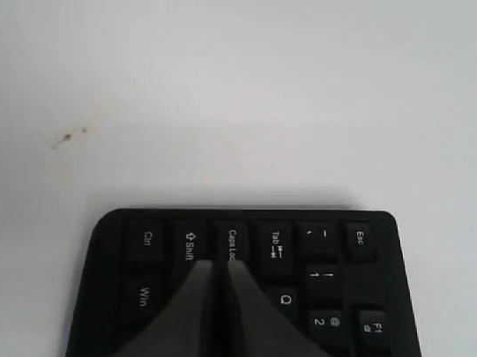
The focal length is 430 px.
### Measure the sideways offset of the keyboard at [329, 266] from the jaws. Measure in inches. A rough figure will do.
It comes to 2 inches to the right.

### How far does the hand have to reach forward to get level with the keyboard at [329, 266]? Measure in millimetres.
The keyboard at [329, 266] is 63 millimetres ahead.

